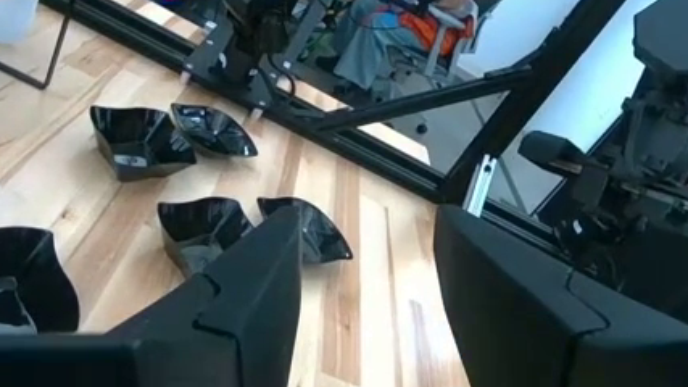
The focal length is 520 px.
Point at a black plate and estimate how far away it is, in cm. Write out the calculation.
Location: (144, 145)
Opposite edges: (99, 145), (181, 134)
Apparent size = √((181 - 99)² + (145 - 134)²) = 83 px
Actual size ≈ 8.3 cm
Depth = focal length · actual size / apparent size = 520 · 8.3 / 83 = 52.0 cm
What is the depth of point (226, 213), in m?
0.48
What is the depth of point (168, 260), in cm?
44.2
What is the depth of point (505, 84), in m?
0.68
